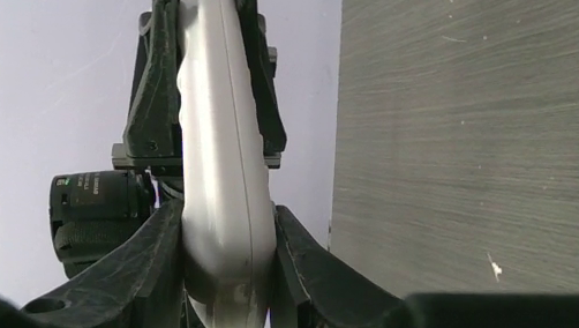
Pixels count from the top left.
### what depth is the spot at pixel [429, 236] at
49.1 centimetres

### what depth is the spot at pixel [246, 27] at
17.4 centimetres

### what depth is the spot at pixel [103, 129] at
68.5 centimetres

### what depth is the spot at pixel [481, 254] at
42.5 centimetres

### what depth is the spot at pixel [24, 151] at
65.3 centimetres

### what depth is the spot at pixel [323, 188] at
79.6 centimetres

